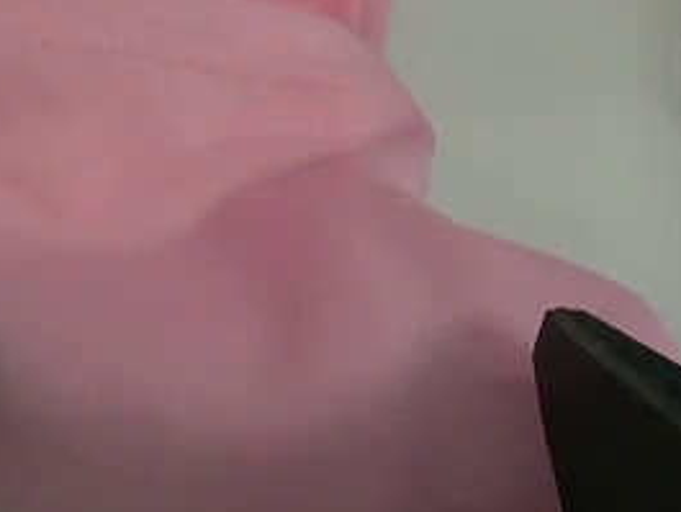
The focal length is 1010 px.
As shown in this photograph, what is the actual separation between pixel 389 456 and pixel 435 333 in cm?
2.3

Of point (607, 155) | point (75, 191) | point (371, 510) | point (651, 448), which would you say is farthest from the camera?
point (607, 155)

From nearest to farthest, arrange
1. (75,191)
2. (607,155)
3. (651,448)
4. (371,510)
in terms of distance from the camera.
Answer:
1. (651,448)
2. (371,510)
3. (75,191)
4. (607,155)

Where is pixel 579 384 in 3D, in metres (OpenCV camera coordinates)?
(0.030, 0.016, 0.130)

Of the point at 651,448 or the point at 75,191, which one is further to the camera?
the point at 75,191

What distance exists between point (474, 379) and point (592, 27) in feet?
1.078

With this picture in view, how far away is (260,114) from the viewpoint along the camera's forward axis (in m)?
0.212

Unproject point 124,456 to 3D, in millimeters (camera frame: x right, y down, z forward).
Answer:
(-32, 29, 147)

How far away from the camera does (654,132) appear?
52.2 cm

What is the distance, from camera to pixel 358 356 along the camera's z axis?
0.156m

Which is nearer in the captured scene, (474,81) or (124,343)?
(124,343)

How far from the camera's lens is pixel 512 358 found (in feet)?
0.524

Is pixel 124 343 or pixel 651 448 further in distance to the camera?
pixel 124 343

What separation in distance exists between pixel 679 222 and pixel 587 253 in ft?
0.383

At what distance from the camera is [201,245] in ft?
0.581

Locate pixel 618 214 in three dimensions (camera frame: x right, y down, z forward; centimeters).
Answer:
(13.6, -2.1, 50.2)

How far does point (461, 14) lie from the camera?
0.363 metres

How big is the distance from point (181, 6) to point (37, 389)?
9.0 centimetres

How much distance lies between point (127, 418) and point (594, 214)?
1.205 feet

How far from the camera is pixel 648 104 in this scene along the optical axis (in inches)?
20.12

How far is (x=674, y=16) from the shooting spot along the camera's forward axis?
0.522 m

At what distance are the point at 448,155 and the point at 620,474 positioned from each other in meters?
0.264

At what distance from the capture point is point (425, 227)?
183 millimetres
